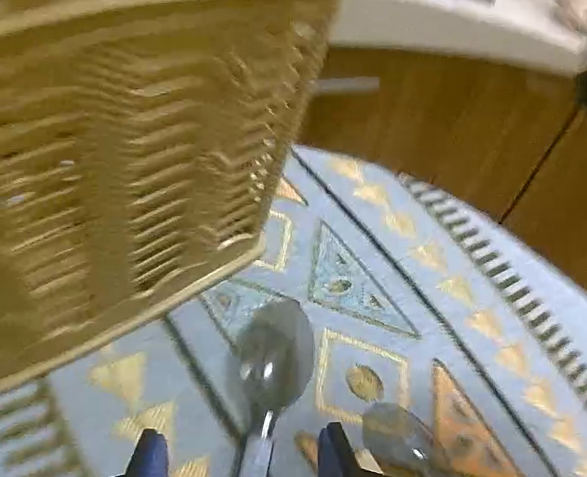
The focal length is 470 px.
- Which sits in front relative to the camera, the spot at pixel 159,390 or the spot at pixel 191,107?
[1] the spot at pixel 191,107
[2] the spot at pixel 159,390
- 1
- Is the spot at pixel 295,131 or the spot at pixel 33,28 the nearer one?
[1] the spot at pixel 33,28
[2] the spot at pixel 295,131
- 1
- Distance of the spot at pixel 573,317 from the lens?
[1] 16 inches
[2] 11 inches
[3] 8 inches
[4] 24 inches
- 2
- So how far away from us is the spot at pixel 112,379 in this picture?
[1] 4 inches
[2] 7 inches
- 2
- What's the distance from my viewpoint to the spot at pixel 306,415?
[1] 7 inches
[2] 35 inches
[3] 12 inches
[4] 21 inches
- 1
